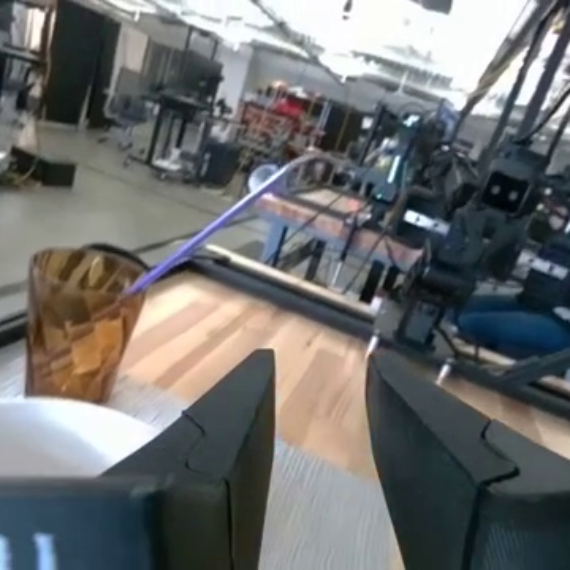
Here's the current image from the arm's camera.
fingertips to the white bowl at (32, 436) (cm): 23.6
